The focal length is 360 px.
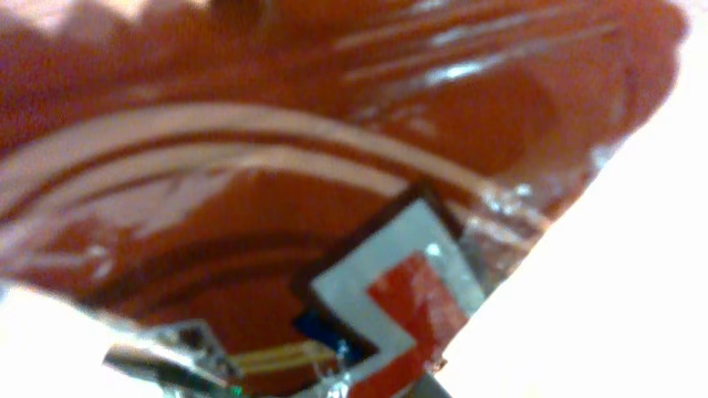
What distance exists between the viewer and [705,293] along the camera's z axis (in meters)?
0.18
